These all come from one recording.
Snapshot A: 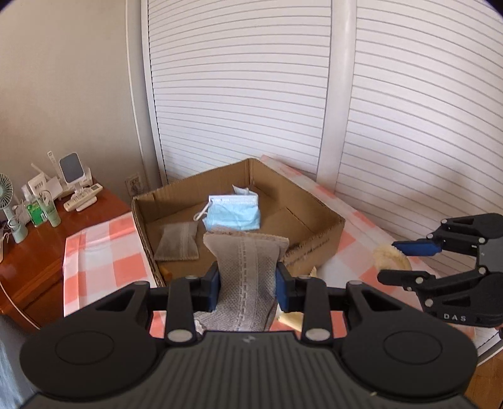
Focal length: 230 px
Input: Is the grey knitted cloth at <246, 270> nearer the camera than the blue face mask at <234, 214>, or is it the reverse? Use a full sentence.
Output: Between the grey knitted cloth at <246, 270> and the blue face mask at <234, 214>, the lens is nearest to the grey knitted cloth.
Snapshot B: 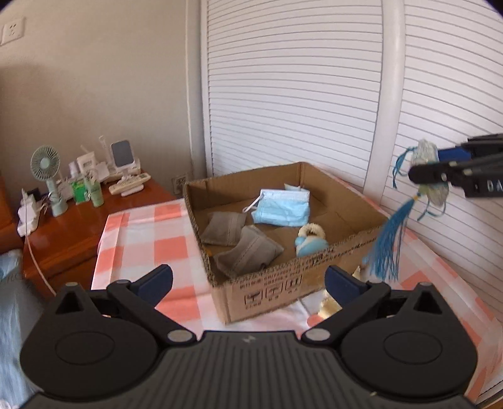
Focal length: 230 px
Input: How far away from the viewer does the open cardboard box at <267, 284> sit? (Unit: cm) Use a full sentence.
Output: From the look of it, the open cardboard box at <267, 284> is 23.3 cm from the camera.
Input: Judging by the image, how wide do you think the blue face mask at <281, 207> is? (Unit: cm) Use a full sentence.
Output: For the blue face mask at <281, 207>, the width is 5.9 cm.
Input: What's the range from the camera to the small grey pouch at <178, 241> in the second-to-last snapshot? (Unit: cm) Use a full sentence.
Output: The small grey pouch at <178, 241> in the second-to-last snapshot lies at roughly 34.1 cm from the camera.
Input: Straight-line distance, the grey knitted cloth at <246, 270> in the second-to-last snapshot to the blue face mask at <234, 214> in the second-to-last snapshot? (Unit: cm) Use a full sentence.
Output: The distance of the grey knitted cloth at <246, 270> in the second-to-last snapshot from the blue face mask at <234, 214> in the second-to-last snapshot is about 24.3 cm.
